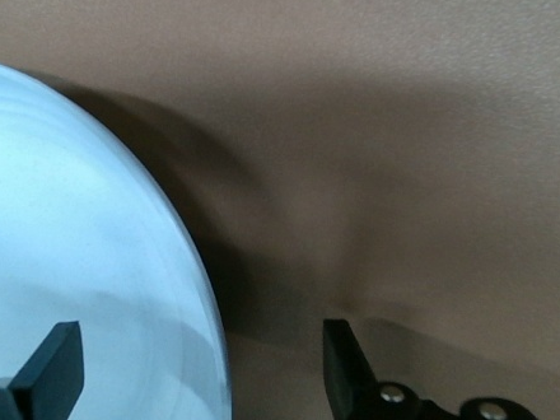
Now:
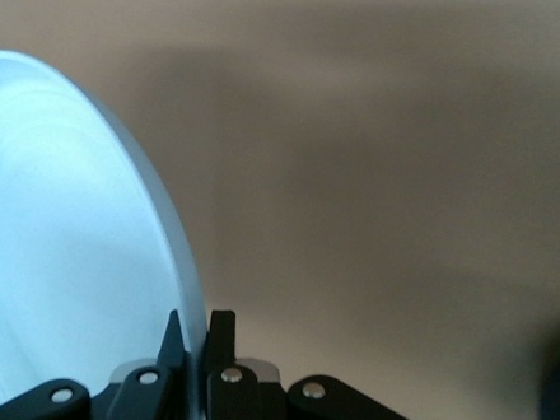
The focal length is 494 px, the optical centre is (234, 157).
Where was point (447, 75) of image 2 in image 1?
[287, 56]
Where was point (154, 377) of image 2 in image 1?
on the gripper
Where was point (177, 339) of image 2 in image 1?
on the gripper
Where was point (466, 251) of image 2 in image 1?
[284, 382]
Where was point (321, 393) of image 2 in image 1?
on the gripper
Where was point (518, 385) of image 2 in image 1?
out of view
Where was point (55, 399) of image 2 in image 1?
on the gripper
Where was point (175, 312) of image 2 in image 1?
on the gripper
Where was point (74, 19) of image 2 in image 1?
out of view
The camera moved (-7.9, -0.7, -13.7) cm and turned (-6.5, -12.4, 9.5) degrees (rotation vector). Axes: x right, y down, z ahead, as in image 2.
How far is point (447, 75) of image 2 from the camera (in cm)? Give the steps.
Same point in image 1: (287, 56)
Lens distortion: small
With the camera's turn undone = (287, 56) rotated by (6.5, 12.4, -9.5) degrees = (379, -27)
Disparity in y = -27 - 75 = -102 px
Pixels from centre = -27 - 157 = -184 px
Depth = (focal length * move down - pixels from centre * move ahead) / disparity = (494 * (-0.7) - (-184) * (-13.7)) / (-102) = (-345.8 - 2520.8) / (-102) = -2866.6 / (-102) = 28.1 cm
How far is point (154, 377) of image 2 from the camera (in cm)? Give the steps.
Same point in image 1: it moves with the camera, so can't triangulate
Depth by eye ~ 11.7 cm
